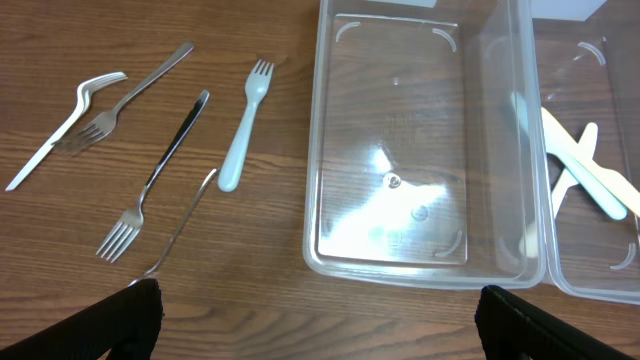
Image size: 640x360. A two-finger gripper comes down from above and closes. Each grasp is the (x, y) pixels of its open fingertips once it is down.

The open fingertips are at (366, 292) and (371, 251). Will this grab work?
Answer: Yes

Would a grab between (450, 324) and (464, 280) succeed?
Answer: No

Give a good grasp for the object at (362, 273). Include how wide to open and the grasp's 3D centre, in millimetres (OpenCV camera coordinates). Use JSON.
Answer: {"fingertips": [[371, 294], [385, 251]], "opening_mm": 37, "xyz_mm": [47, 76, 269]}

